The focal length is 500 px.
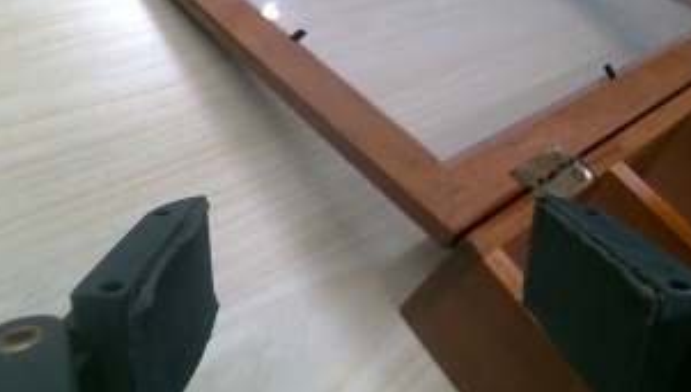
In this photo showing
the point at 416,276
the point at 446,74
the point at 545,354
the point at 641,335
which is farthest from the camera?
the point at 446,74

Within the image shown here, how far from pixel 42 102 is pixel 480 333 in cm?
17.3

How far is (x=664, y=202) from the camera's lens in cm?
15.6

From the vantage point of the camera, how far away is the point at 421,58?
0.822ft

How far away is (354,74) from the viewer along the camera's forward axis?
0.23 metres

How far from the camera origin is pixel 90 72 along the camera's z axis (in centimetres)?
19.4

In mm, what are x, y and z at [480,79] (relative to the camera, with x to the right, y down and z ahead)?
(68, -59, 254)

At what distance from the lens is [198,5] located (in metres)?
0.20

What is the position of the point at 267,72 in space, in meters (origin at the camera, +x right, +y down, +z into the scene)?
(-0.028, -0.045, 0.179)

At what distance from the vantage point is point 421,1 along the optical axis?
280 mm

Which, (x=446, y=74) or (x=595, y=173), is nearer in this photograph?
(x=595, y=173)

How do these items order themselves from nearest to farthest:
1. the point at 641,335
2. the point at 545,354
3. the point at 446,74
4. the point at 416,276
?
1. the point at 641,335
2. the point at 545,354
3. the point at 416,276
4. the point at 446,74

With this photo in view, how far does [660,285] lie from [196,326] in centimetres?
6.7

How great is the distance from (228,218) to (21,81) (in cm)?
9.7

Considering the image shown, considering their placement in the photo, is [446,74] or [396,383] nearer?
[396,383]

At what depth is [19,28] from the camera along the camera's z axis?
7.72 inches

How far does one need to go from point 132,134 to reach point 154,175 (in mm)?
21

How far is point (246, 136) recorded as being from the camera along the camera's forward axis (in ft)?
0.64

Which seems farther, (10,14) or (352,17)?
(352,17)

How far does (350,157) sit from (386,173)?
1.6 centimetres

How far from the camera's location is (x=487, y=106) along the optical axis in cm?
24.4

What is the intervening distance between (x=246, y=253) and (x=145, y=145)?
5.7 cm

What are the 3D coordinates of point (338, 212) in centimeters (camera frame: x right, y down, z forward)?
(-0.3, 0.6, 18.7)
